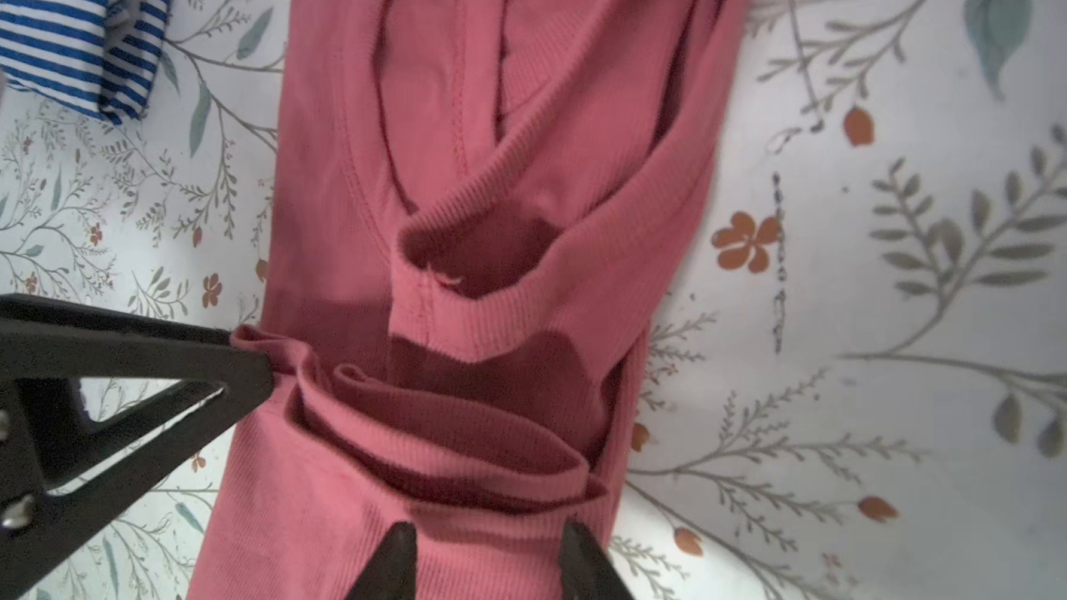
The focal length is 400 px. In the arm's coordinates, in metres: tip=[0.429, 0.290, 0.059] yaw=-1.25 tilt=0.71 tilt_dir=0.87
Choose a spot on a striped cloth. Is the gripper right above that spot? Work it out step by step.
Striped cloth: pixel (48, 19)
Where the gripper would land: (507, 532)
Gap right in the picture: about -0.278 m
Gap up in the picture: about 0.227 m
Picture right, in the arm's axes = (cos(yaw), sin(yaw)) = (cos(-1.25), sin(-1.25)) = (0.315, -0.949)
Picture up, in the arm's axes = (-sin(yaw), cos(yaw)) = (0.949, 0.315)
Move = gap right * picture right + gap up * picture up = -0.278 * (0.315, -0.949) + 0.227 * (0.949, 0.315) = (0.128, 0.335) m
Target = tip + move = (0.429, 0.290) + (0.128, 0.335) = (0.557, 0.625) m
Distance to move = sqrt(0.128^2 + 0.335^2) = 0.359 m
Lined up (within 0.02 m)? 0.359 >= 0.02, so no
